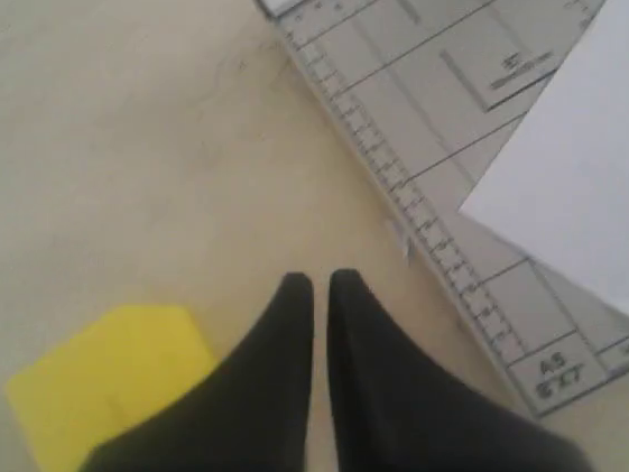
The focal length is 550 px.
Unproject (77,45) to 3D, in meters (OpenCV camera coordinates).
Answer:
(-0.139, -0.112, 0.322)

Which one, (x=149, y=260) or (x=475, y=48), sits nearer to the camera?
(x=475, y=48)

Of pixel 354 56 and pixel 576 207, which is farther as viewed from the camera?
pixel 354 56

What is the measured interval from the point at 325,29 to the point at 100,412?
185mm

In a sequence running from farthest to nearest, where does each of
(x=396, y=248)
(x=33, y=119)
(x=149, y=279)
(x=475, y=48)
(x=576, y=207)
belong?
(x=33, y=119) → (x=149, y=279) → (x=396, y=248) → (x=475, y=48) → (x=576, y=207)

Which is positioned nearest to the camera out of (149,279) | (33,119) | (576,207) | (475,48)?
(576,207)

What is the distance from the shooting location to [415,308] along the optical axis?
25.0cm

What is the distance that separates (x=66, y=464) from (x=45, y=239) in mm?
132

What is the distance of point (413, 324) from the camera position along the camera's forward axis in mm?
249

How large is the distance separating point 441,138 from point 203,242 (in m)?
0.13

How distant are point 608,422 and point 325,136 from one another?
17.6 centimetres

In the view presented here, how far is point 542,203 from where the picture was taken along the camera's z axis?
8.48 inches

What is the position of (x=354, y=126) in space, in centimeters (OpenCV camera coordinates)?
(1.8, -4.8, 23.8)

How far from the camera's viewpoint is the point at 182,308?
26.8 cm

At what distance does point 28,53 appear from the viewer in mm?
328

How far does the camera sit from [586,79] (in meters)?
0.22

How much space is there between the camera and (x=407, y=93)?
9.30 inches

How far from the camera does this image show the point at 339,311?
0.11 m

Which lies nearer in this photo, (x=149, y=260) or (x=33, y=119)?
(x=149, y=260)

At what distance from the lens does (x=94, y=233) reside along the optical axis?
0.29 meters

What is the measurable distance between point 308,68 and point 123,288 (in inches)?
5.62

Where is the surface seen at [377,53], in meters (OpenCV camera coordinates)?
(0.028, -0.082, 0.243)

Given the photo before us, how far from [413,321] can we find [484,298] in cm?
4.5
